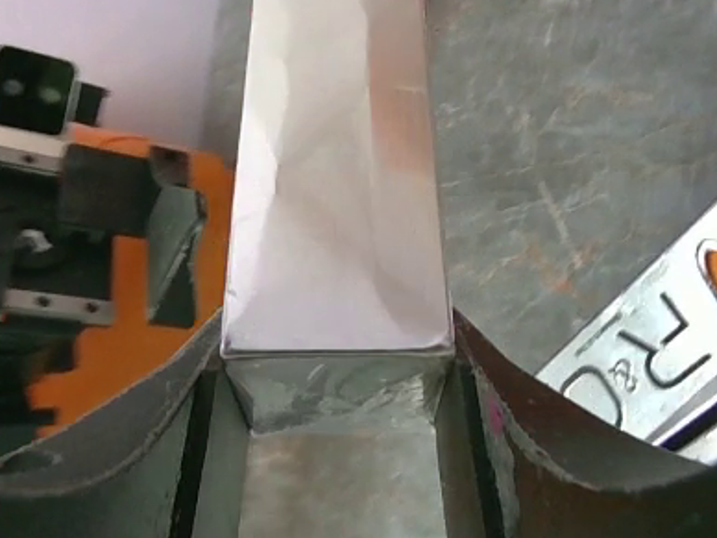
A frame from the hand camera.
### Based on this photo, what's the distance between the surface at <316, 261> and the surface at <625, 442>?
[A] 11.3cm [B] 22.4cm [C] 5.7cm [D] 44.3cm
C

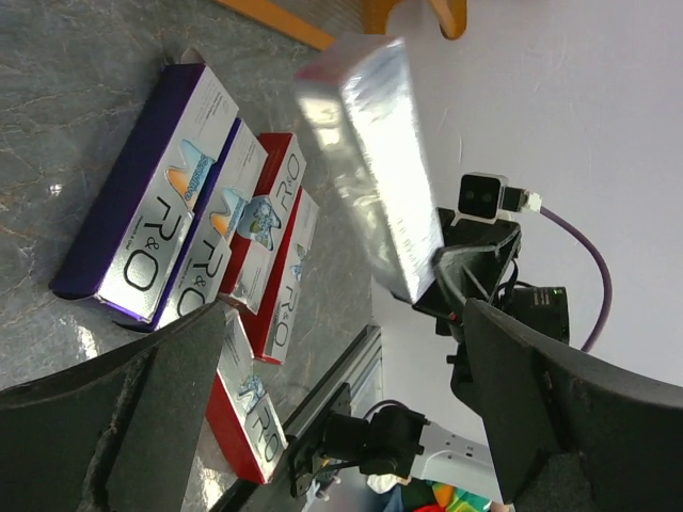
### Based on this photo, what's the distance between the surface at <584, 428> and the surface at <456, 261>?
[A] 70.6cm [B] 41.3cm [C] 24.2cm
C

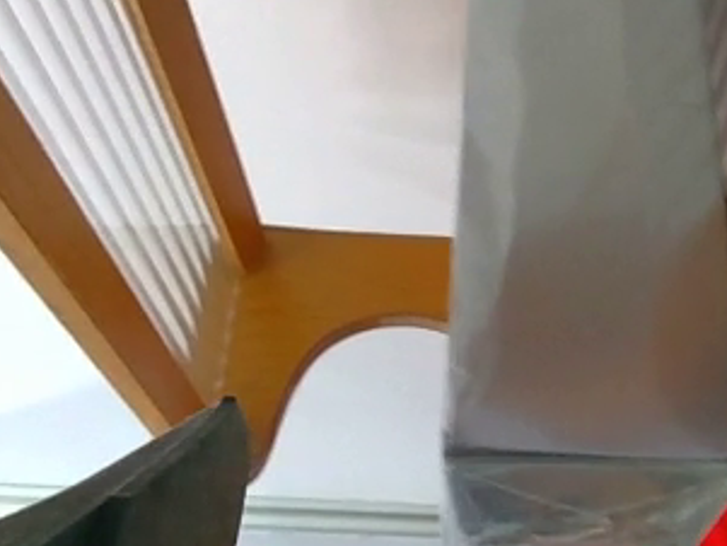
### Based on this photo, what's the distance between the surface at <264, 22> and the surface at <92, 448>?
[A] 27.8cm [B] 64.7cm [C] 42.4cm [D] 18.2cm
B

